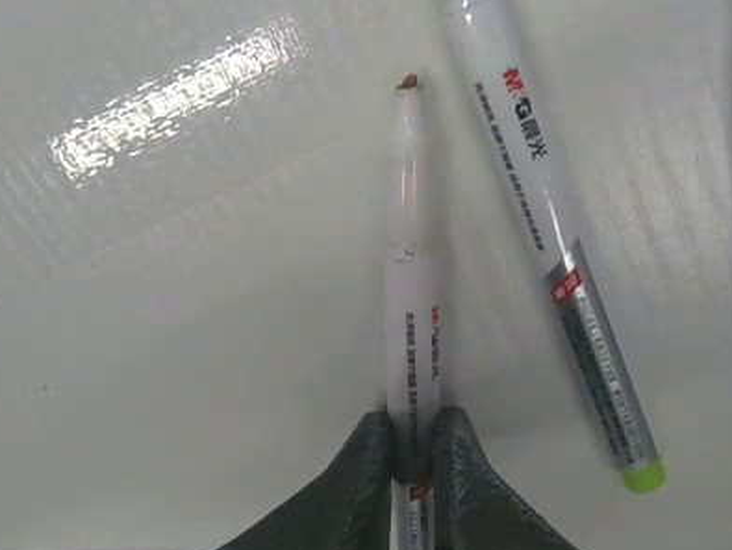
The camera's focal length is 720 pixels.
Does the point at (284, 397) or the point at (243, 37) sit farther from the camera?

the point at (284, 397)

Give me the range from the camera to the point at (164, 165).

5.2 inches

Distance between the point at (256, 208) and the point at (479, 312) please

1.8 inches

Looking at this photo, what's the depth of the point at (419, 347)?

5.3 inches

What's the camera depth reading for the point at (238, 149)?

5.1 inches

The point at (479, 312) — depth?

5.4 inches

